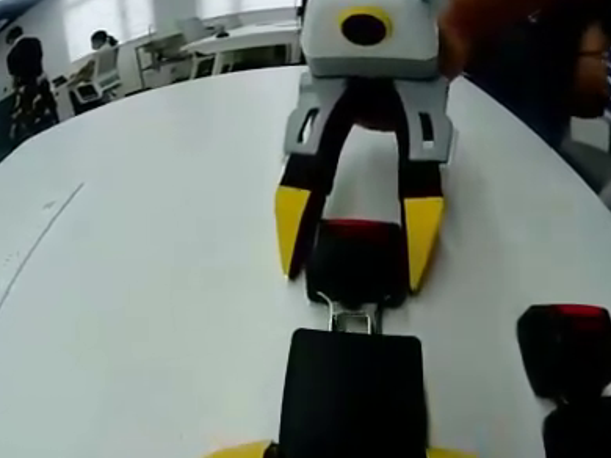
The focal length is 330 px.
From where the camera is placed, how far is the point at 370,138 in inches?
13.05

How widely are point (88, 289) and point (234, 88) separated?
0.452m

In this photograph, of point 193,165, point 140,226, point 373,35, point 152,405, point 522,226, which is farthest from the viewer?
point 193,165

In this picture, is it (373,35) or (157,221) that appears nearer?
(373,35)

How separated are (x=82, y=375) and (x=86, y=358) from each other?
12 millimetres

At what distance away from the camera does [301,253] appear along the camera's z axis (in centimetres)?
18.6

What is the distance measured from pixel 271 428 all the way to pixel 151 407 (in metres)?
0.063

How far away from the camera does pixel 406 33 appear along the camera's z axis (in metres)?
0.154

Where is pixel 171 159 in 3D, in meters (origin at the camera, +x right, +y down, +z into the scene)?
(-0.146, -0.080, 0.338)

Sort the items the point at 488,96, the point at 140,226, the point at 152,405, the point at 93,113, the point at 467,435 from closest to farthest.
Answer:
the point at 467,435 → the point at 152,405 → the point at 140,226 → the point at 488,96 → the point at 93,113

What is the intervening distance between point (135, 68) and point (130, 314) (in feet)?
14.453

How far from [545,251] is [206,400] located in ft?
0.778

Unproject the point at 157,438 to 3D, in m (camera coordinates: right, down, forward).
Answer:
(-0.072, 0.091, 0.120)

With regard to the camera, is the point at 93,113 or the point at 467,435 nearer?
the point at 467,435

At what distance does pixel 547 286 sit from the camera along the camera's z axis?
16.9 centimetres

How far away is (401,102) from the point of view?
0.606 ft

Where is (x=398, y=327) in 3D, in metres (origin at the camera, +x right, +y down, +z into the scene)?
(0.047, 0.049, 0.157)

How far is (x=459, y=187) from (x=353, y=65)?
0.141 m

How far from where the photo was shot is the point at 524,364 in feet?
0.425

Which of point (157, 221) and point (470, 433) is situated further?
point (157, 221)

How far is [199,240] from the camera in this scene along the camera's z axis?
22.4cm

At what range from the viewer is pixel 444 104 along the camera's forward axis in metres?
0.177

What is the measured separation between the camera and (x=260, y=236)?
221mm
